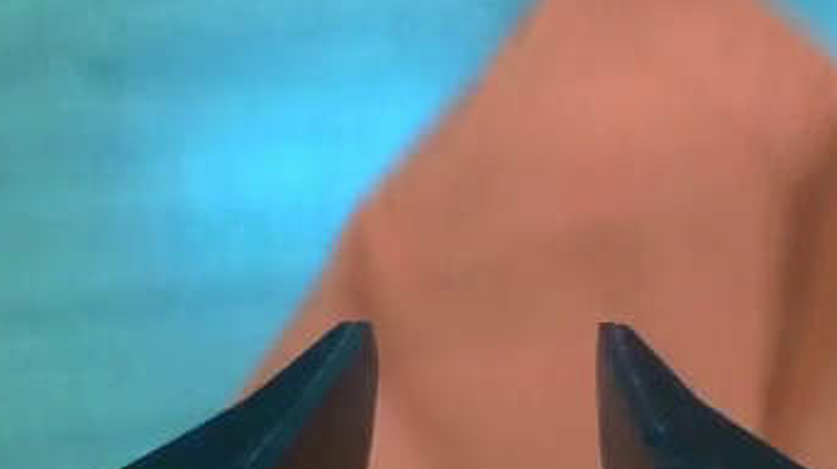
need to line the fingers up with the orange cloth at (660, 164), which way, left or right? Tell me briefly. For the orange cloth, it's right.
how far ahead of the gripper tips is the orange cloth along its axis
Answer in millimeters. Tell me briefly. Close to 57 millimetres.
